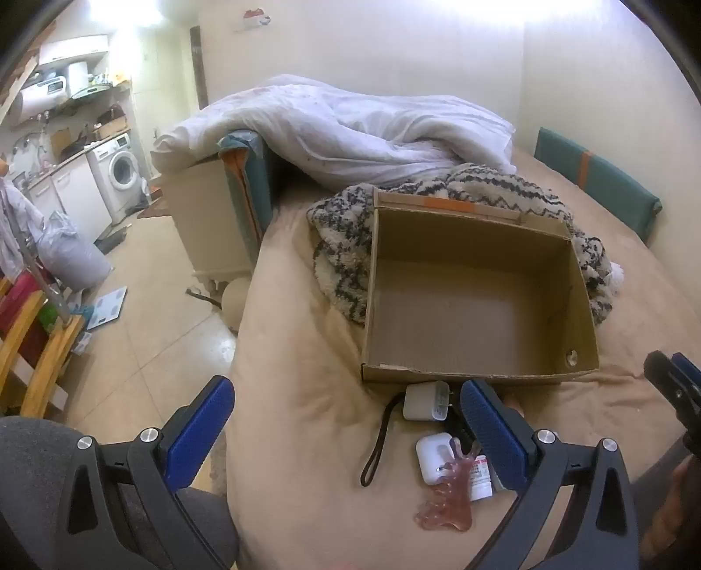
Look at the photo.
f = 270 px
- camera depth of pixel (420, 505): 0.202 m
- camera depth of pixel (226, 229): 0.811 m
- camera depth of pixel (520, 361): 0.305 m
- camera depth of pixel (169, 301): 1.065 m
